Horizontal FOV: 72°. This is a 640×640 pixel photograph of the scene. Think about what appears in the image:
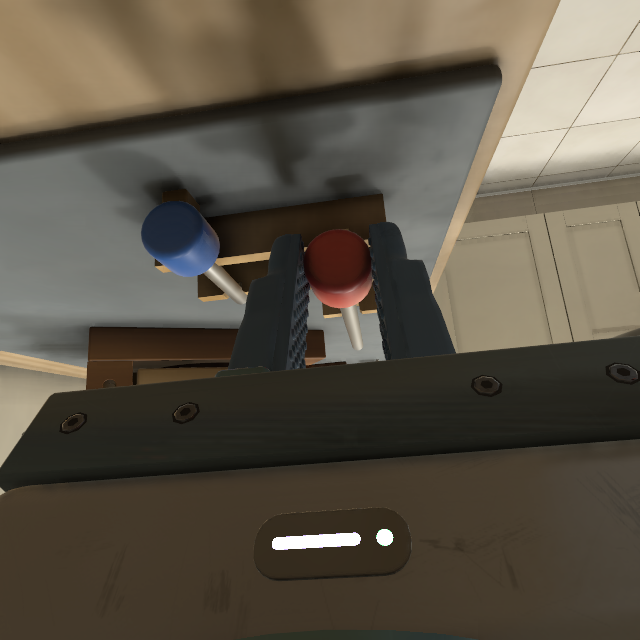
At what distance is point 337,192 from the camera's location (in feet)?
0.585

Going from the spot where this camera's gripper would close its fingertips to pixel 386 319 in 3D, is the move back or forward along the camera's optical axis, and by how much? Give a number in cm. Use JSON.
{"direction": "back", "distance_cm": 5.3}

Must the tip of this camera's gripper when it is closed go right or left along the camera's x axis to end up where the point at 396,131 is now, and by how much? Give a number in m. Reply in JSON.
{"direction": "right", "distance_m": 0.019}

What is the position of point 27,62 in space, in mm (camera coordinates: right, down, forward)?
(-78, -69, 117)

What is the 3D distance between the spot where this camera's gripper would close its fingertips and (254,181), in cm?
4.2

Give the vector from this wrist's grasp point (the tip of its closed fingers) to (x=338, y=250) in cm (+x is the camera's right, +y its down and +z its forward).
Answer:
(0.0, 0.1, -1.4)

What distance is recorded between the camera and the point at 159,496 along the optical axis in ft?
0.202

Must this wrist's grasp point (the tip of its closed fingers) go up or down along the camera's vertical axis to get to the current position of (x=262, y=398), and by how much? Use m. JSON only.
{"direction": "down", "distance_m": 0.039}

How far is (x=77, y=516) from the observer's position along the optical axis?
2.40 inches

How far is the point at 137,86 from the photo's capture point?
128 millimetres

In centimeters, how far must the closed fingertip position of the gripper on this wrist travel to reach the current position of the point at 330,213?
2.9

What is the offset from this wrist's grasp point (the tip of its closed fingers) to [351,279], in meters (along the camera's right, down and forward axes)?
(0.004, 0.012, -0.017)

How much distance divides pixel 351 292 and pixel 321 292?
1.0cm

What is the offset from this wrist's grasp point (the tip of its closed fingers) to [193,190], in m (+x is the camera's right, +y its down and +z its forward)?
(-0.056, -0.025, 0.007)

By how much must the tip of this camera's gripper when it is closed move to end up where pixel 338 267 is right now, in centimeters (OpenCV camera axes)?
(0.0, 0.7, -1.5)

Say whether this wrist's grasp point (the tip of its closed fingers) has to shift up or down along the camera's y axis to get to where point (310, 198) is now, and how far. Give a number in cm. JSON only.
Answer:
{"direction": "up", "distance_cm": 2.6}

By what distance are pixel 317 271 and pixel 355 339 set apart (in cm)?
12.4

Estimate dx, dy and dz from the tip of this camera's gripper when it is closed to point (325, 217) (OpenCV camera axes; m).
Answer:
(-0.004, -0.018, 0.020)

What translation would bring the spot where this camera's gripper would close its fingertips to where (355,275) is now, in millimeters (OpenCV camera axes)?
(5, 10, -16)

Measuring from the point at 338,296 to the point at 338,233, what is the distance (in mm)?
22
